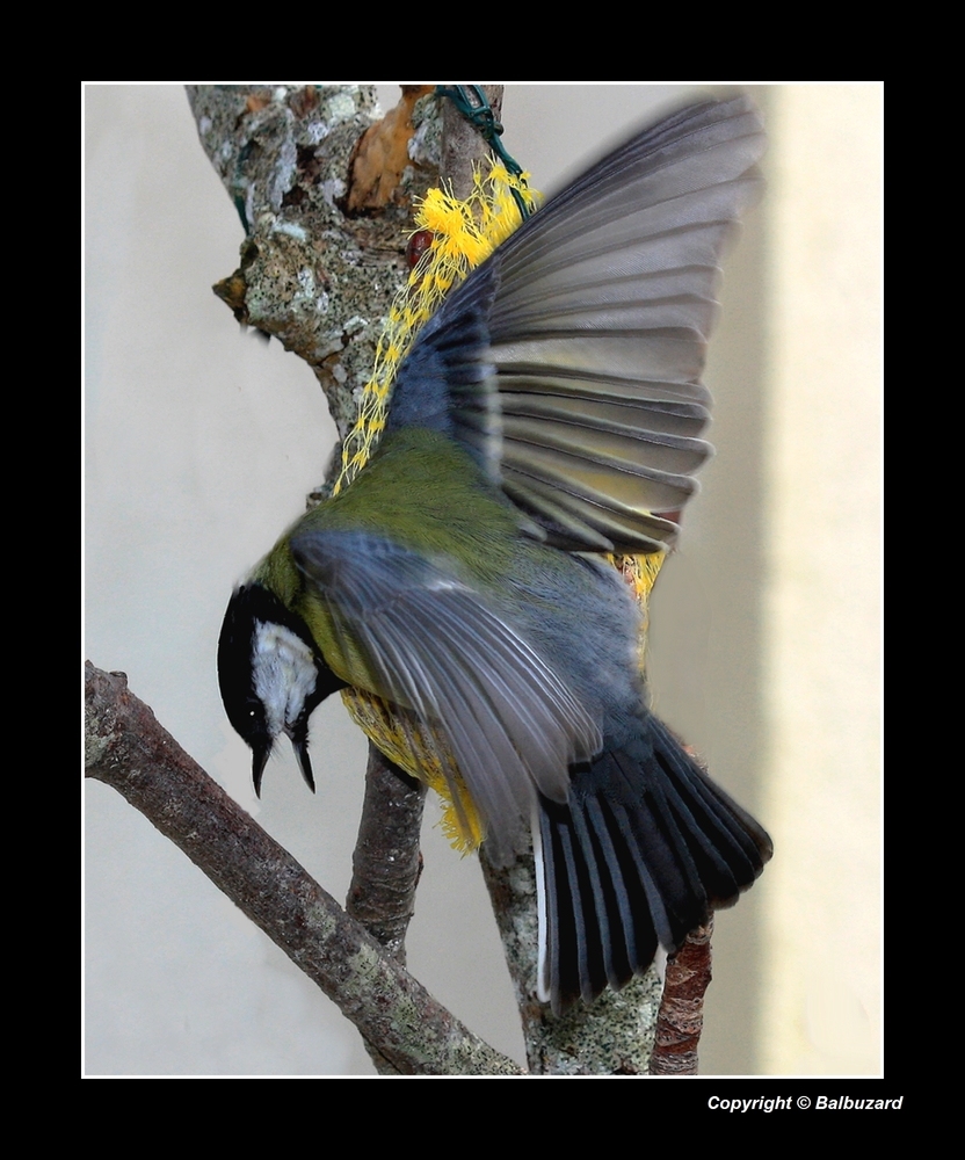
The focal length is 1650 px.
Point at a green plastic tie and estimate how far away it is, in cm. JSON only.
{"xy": [486, 128], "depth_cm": 30.1}
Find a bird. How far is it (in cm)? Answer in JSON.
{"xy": [531, 555], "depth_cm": 26.2}
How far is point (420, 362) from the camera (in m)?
0.270
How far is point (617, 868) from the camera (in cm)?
26.1
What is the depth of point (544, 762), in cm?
22.8
